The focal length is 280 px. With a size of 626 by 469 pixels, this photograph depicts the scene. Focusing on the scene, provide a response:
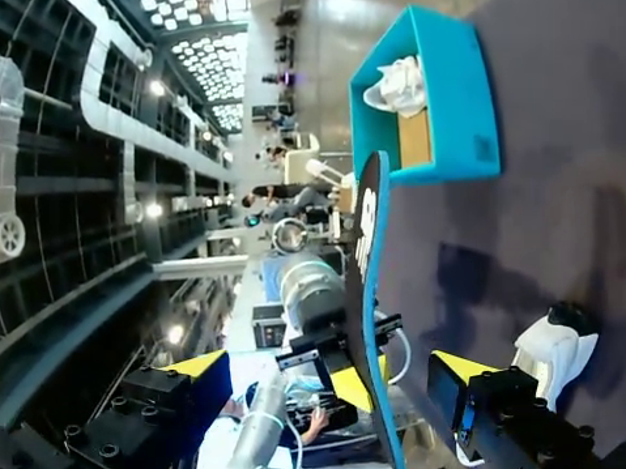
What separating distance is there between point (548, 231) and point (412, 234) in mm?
425

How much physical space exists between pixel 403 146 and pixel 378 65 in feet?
0.77

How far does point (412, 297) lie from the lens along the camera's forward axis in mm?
714

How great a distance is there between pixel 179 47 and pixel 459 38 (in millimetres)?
8662

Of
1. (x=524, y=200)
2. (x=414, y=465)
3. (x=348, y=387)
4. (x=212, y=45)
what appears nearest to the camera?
(x=348, y=387)

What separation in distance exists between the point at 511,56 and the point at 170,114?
821.1 cm

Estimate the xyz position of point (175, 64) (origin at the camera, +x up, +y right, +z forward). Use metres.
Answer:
(5.088, -4.110, 6.278)

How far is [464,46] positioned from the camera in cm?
33.7

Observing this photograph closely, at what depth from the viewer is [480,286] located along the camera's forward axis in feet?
1.43

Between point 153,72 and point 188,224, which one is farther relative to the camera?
point 188,224

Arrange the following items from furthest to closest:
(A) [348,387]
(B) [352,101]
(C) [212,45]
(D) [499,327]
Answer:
(C) [212,45]
(B) [352,101]
(D) [499,327]
(A) [348,387]

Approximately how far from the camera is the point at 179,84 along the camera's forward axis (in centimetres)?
663.1

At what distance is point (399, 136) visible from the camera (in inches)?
27.67

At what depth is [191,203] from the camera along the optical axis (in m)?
7.25

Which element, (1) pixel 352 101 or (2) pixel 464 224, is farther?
(1) pixel 352 101

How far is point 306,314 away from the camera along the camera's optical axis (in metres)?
0.30

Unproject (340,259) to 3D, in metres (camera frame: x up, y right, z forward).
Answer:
(-0.259, 0.286, 2.859)

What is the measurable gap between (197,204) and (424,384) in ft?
25.51

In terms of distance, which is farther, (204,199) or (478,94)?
(204,199)

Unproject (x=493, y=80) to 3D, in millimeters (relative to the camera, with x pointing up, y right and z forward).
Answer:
(272, 298, 340)

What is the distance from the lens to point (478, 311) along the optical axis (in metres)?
0.44

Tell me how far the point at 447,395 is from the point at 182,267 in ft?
22.20

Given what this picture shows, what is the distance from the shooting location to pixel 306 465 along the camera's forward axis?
7.296 feet
